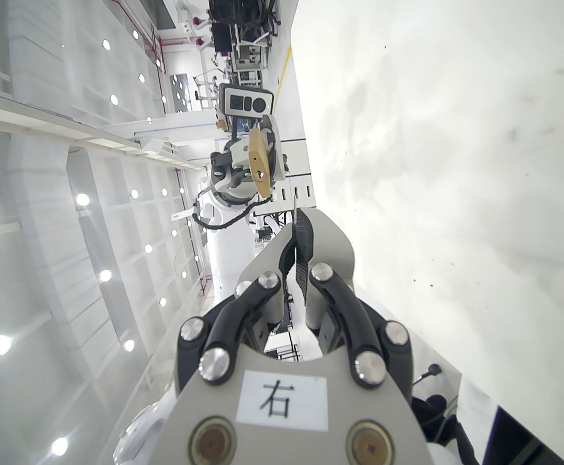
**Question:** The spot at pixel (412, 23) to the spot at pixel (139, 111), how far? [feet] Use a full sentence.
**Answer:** The spot at pixel (412, 23) and the spot at pixel (139, 111) are 19.2 ft apart.

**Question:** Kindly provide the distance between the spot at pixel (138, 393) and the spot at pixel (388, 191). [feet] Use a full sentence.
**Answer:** The actual distance between the spot at pixel (138, 393) and the spot at pixel (388, 191) is close to 16.8 ft.

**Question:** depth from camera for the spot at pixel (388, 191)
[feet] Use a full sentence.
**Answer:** Looking through the camera, the spot at pixel (388, 191) is about 0.9 ft away.

